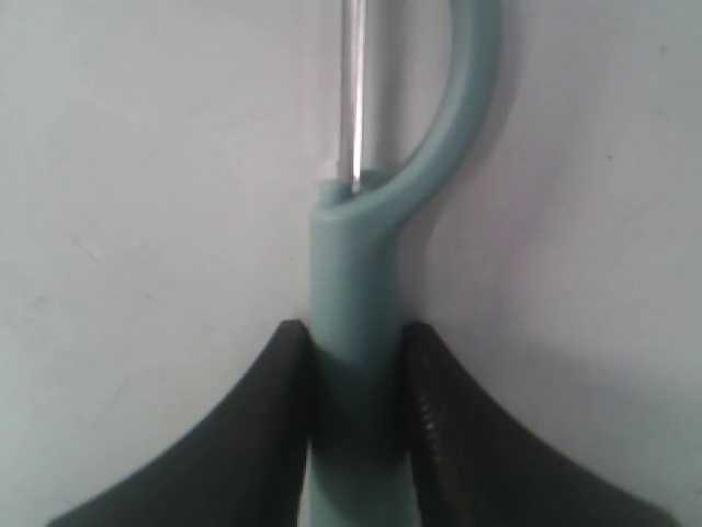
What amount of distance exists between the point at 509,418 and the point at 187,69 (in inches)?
3.28

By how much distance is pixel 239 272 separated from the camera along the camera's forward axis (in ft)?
0.369

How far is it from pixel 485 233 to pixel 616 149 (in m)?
0.029

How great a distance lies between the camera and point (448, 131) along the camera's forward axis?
0.103m

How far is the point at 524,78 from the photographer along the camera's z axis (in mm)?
103

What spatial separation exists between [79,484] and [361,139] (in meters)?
0.101

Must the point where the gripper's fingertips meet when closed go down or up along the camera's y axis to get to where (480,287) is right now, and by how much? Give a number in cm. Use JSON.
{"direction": "up", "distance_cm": 2.4}

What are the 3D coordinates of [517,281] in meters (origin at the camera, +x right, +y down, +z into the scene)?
(0.035, 0.009, 0.113)

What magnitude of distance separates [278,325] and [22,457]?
6.6 cm

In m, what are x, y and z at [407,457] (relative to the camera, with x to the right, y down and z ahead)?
(0.012, 0.046, 0.114)

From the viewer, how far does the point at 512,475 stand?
0.066 meters

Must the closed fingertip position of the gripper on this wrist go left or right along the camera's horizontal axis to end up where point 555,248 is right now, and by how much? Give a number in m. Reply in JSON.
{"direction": "right", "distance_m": 0.041}

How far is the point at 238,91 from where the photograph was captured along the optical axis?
0.104m

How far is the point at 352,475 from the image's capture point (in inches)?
4.37

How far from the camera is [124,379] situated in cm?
11.7

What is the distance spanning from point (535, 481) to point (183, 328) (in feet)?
0.253

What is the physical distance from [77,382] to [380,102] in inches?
3.42

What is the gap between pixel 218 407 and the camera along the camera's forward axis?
3.39 inches

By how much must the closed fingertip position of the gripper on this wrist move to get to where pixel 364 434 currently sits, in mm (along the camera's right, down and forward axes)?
(1, 5, -11)

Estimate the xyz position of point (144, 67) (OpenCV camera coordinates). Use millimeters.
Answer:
(-38, -32, 102)

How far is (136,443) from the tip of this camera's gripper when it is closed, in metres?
0.051

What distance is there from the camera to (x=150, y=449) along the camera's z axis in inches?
4.81
